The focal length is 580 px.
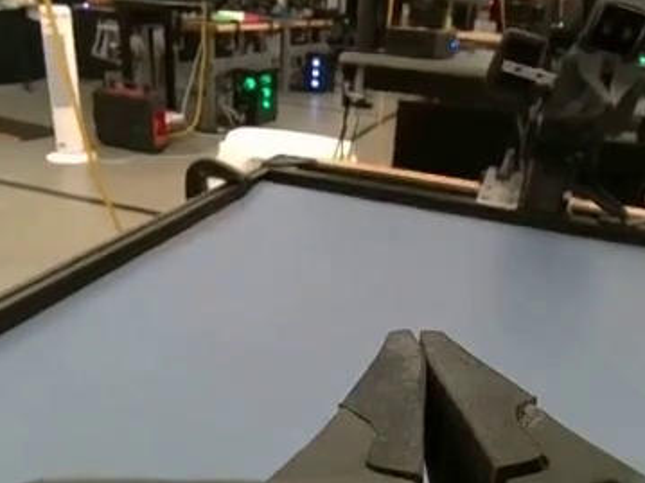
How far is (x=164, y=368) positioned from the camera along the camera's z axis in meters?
0.417

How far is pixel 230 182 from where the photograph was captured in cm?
75.5

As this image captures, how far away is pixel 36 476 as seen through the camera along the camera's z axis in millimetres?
324

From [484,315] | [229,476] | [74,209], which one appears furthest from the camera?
[74,209]

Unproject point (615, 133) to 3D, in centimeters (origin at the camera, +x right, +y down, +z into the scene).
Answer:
(25.9, -9.5, 50.1)

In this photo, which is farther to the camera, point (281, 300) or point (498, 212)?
point (498, 212)

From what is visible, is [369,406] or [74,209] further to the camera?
[74,209]

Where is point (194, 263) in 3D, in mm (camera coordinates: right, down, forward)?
(-125, 22, 586)

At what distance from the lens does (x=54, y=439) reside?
0.352 m

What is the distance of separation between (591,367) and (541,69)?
272 millimetres

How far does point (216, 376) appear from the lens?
410mm

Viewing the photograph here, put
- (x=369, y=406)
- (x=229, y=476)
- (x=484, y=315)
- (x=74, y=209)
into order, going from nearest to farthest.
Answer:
(x=369, y=406) < (x=229, y=476) < (x=484, y=315) < (x=74, y=209)

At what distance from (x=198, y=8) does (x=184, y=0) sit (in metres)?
0.124

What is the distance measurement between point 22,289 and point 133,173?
10.843 feet

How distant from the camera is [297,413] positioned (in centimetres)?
37.1

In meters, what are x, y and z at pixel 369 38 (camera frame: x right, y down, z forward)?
(0.096, -0.407, 1.186)

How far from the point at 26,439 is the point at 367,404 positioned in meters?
0.346

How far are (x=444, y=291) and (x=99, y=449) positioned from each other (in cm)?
32.1

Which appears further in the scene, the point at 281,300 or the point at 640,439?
the point at 281,300

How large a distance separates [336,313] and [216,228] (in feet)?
0.763

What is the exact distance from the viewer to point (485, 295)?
0.532m

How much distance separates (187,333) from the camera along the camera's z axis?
46.1 centimetres

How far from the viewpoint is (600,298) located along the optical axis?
21.06 inches
